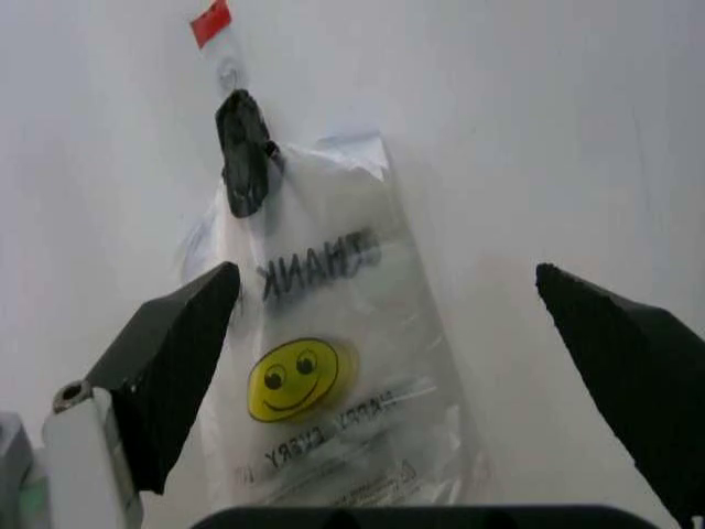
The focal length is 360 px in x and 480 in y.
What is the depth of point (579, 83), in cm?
35.8
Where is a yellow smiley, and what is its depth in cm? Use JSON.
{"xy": [304, 374], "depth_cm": 40.2}
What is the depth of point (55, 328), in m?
0.543
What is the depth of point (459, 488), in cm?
41.3
